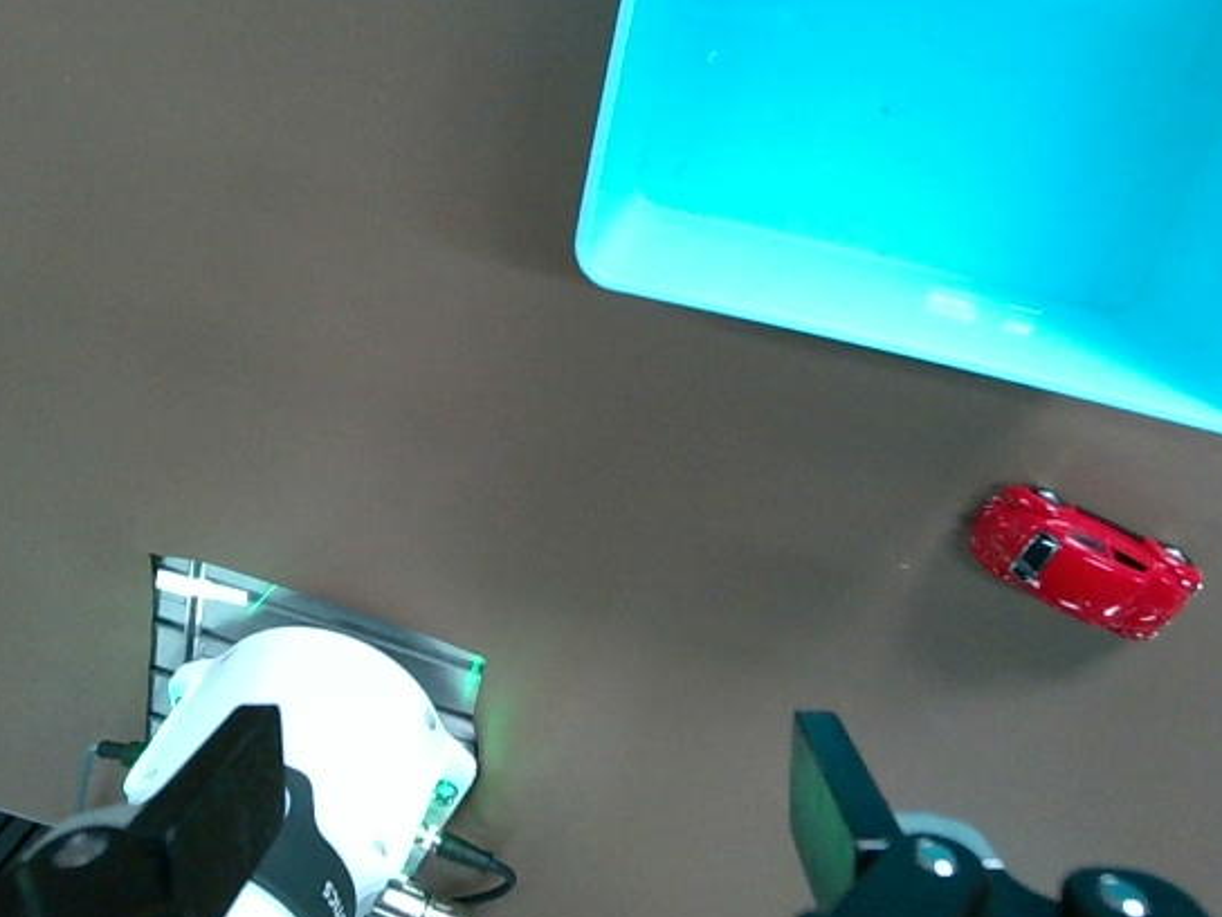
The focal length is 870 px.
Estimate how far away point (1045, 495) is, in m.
0.41
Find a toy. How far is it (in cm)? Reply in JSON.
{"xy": [1086, 558], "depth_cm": 38.6}
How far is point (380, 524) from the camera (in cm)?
46.5
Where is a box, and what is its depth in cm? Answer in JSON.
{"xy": [823, 286], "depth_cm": 33.0}
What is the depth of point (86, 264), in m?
0.42
